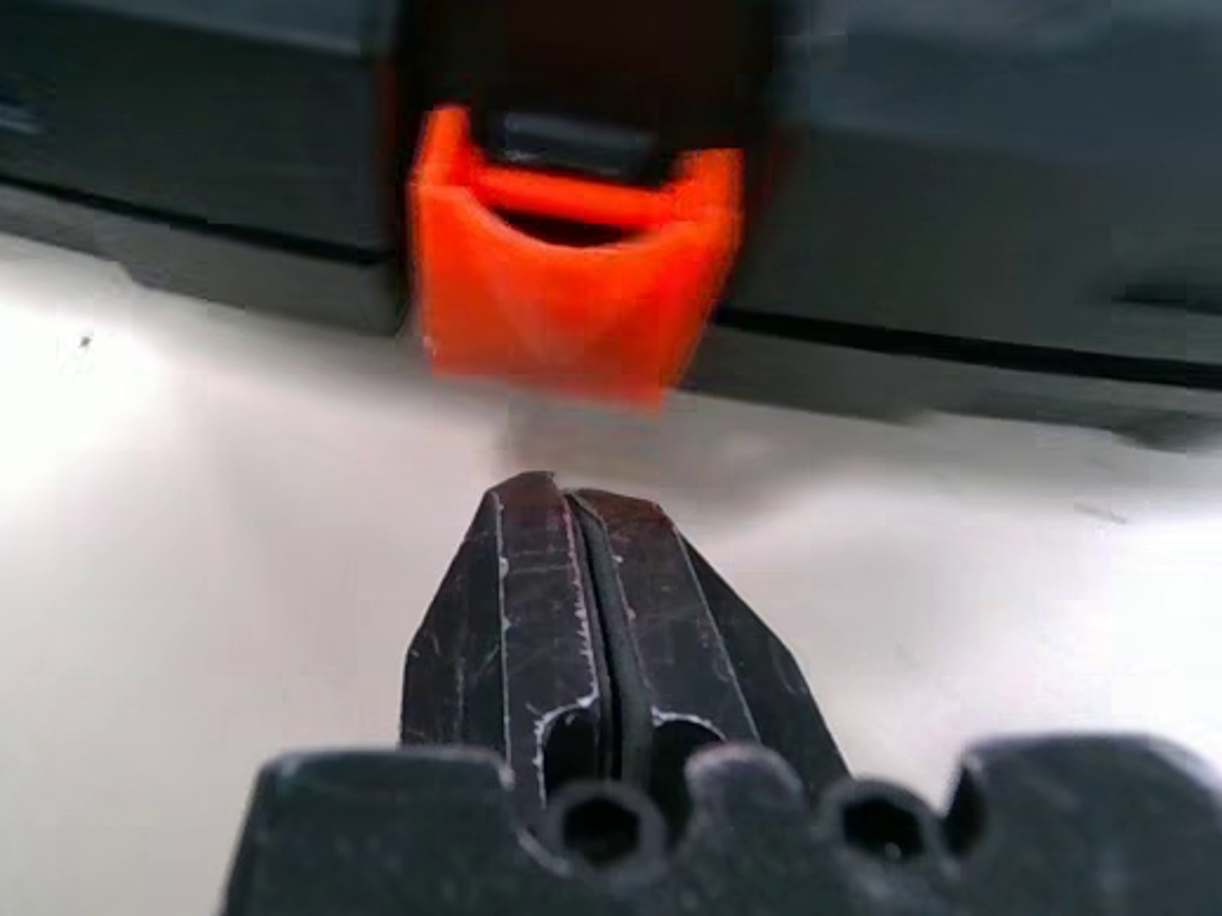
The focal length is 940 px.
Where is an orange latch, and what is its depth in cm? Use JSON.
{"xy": [599, 321], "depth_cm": 8.9}
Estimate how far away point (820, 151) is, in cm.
8.1
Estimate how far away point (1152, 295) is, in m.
0.09
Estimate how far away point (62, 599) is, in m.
0.12
